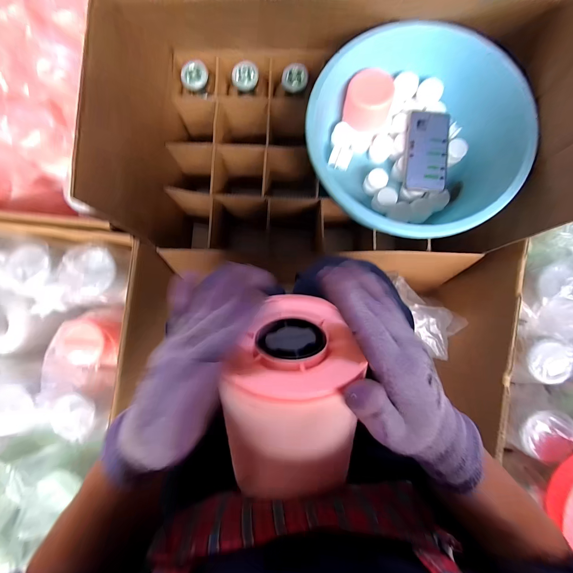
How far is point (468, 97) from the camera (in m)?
0.429
